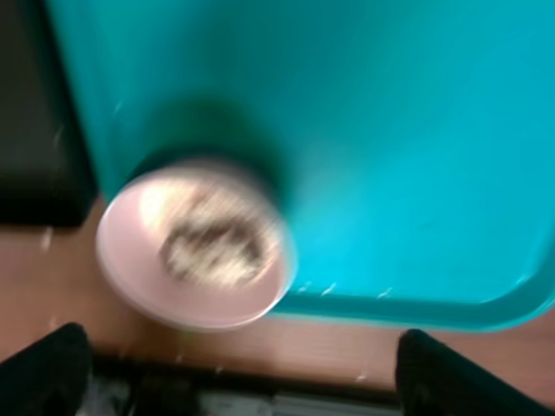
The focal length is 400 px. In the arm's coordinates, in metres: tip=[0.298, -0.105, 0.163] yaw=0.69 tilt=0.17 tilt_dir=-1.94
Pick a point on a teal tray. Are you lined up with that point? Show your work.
Teal tray: at (424, 100)
Going straight down, the gripper lands at: (285, 118)
Error right in the image ≈ 0.075 m
Error up in the image ≈ 0.016 m
Image right, in the arm's axes = (cos(yaw), sin(yaw)) = (cos(0.69), sin(0.69)) = (0.771, 0.637)
Image up, in the arm's axes = (-sin(yaw), cos(yaw)) = (-0.637, 0.771)
Move = error right × image right + error up × image up = 0.075 × (0.771, 0.637) + 0.016 × (-0.637, 0.771) = (0.048, 0.060) m
Target = tip + move = (0.298, -0.105) + (0.048, 0.060) = (0.346, -0.045) m
Length of the move = √(0.048² + 0.060²) = 0.077 m
Lined up (within 0.02 m)? 0.077 ≥ 0.02, so no
